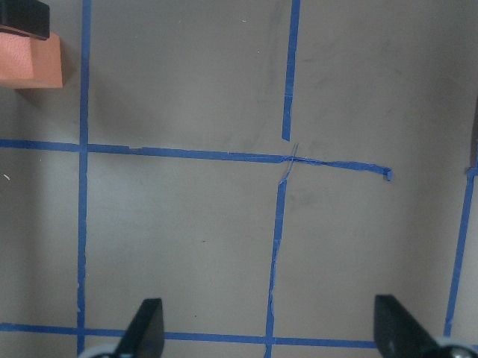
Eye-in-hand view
(1) Which way, and how far, should the hand shift sideways to be centered on the orange block? (Unit: inches) Count right as positive.
Solution: -8.8
(2) Identify whether the end effector should move up or down in the wrist image to point at the orange block.
Solution: up
(3) What is the forward (approach-axis) distance from the jaw tips to the orange block? (Unit: inches)
Solution: 8.0
